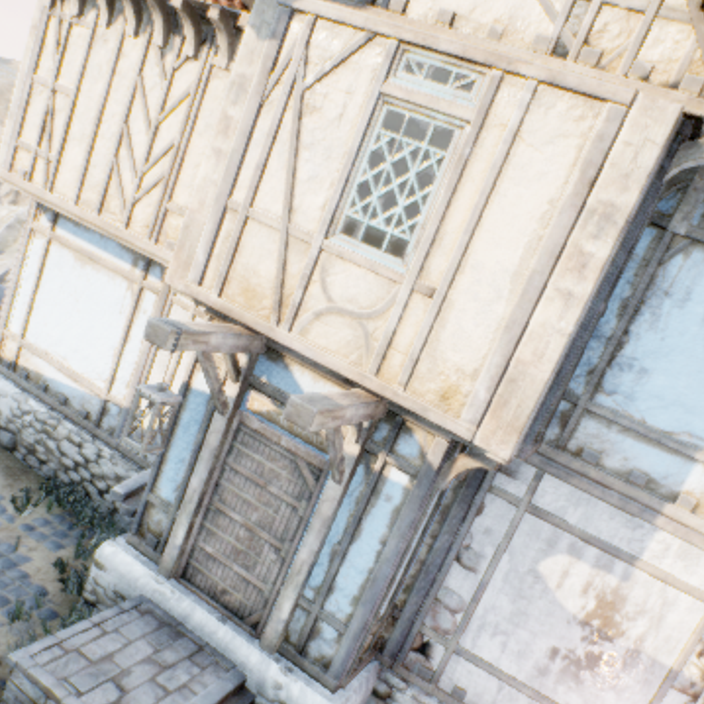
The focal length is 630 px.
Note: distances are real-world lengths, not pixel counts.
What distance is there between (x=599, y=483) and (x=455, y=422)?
1.78m

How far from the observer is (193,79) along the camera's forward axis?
8.17 m

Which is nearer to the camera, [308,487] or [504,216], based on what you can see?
[504,216]

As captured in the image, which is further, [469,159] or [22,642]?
[22,642]

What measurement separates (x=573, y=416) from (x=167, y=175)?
5.77 m

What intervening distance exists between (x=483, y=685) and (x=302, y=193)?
17.9 feet

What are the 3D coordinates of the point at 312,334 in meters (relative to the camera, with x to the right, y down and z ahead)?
(-0.37, -0.14, 6.05)

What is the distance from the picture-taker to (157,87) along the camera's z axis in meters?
8.41

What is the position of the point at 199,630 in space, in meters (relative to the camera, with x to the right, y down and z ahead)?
(-1.62, 2.99, 6.49)

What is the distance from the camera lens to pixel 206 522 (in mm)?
6737

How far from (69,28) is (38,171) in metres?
1.93

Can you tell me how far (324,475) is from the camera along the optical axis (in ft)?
20.0

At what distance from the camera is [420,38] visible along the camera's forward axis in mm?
5597

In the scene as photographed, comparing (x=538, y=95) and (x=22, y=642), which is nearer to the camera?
(x=538, y=95)

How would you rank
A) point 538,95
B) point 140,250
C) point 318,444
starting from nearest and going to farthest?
point 538,95
point 318,444
point 140,250

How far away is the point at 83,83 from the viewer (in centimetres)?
897

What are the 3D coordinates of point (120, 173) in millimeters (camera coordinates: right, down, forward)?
(-3038, -2302, 8670)

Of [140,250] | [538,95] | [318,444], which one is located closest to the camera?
[538,95]

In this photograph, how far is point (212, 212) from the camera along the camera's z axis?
653 centimetres

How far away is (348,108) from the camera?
5.94m

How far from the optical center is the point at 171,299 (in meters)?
8.99

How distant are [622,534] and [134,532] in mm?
5347

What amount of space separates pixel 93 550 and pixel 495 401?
6.21 meters
